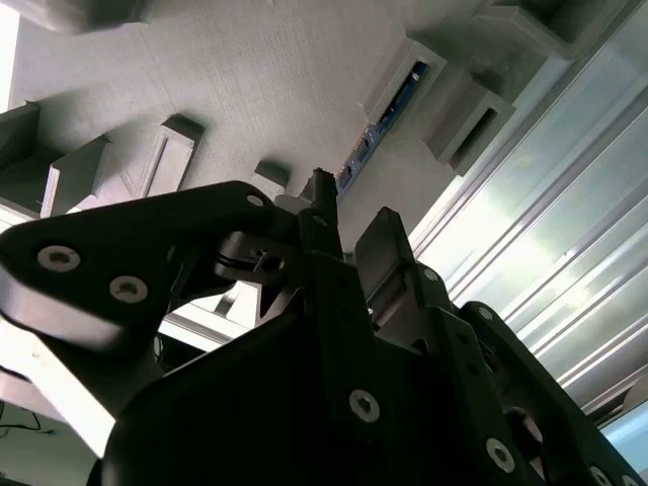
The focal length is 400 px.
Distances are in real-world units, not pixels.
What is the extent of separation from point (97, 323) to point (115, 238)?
0.069 feet

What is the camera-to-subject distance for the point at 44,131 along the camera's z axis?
0.20 m

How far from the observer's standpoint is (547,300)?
250mm

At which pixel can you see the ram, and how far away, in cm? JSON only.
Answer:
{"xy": [378, 126], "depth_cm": 17.0}

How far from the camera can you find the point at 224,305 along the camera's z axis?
0.26 m

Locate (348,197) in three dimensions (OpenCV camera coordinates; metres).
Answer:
(0.014, -0.022, 0.211)

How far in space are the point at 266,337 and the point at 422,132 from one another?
0.14 meters

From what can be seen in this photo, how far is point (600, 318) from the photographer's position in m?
0.26

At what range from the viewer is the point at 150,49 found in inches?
6.89

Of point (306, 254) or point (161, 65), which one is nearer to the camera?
point (306, 254)

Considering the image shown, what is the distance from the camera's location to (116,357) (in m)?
0.07

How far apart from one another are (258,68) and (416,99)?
7.1cm

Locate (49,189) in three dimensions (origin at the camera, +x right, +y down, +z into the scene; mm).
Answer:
(-117, -21, 170)

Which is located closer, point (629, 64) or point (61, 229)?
point (61, 229)

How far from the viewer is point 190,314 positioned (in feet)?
0.87

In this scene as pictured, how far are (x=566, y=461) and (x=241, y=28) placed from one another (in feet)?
0.60

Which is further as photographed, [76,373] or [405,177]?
[405,177]

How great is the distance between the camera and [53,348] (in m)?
0.07
